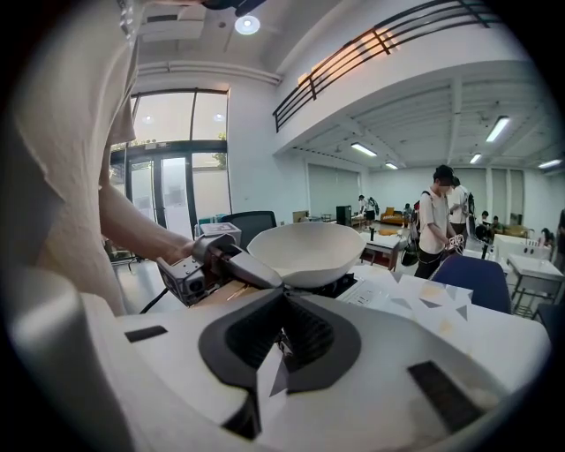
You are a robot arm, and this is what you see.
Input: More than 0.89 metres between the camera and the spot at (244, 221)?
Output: yep
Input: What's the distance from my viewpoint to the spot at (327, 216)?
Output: 463.1 centimetres
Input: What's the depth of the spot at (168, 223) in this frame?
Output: 263.8 centimetres
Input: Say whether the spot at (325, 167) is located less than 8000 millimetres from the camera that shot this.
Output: yep
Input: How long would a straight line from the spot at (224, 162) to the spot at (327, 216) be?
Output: 371.7 centimetres
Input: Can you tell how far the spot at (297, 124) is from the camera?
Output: 233.3 centimetres
